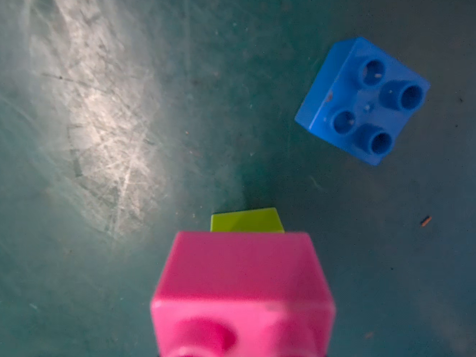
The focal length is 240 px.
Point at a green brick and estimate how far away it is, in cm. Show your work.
Position in the image: (247, 219)
Opposite edges: (211, 219), (280, 219)
Apparent span = 280 − 211 = 69 px
Physical span ≈ 3.2 cm
Distance from the camera = focal length × physical span / apparent span = 240 × 3.2 / 69 = 11.1 cm
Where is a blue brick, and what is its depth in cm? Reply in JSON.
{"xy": [363, 98], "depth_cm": 8.4}
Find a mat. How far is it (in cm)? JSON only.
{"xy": [40, 241], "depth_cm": 11.8}
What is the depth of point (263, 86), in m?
0.098
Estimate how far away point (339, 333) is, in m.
0.155
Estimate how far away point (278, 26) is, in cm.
9.1
